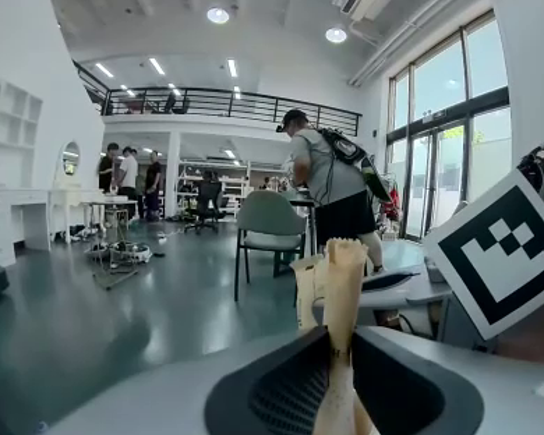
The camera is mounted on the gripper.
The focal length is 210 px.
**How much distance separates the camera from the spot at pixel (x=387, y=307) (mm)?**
Approx. 119 millimetres

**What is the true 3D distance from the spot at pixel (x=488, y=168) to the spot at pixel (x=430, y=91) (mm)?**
Approx. 2347 millimetres

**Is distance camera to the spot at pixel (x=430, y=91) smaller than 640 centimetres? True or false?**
True

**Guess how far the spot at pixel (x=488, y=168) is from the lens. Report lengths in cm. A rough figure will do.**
Approx. 203 centimetres

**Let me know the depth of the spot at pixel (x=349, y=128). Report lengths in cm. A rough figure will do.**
Approx. 599 centimetres

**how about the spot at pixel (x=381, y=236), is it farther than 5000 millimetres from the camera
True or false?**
False

